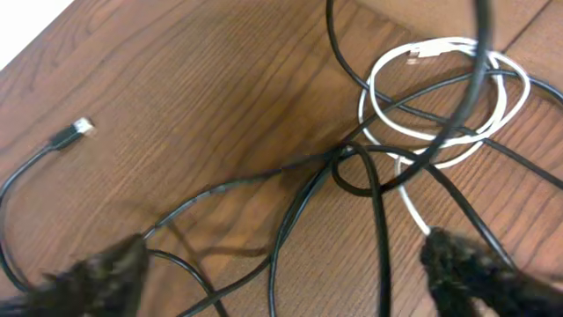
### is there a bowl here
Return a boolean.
False

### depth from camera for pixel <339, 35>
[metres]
About 0.263 m.

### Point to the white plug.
<421, 55>

